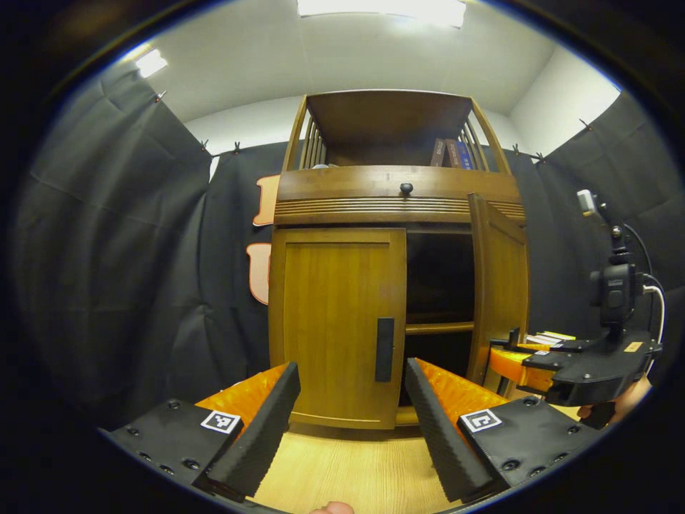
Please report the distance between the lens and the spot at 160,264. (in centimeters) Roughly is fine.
77 centimeters
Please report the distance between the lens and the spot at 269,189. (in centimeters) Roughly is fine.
105 centimeters
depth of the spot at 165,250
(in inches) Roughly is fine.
31 inches
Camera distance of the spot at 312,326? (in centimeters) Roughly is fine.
43 centimeters
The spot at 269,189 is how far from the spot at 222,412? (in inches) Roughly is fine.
44 inches
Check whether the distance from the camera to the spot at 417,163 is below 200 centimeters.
Yes
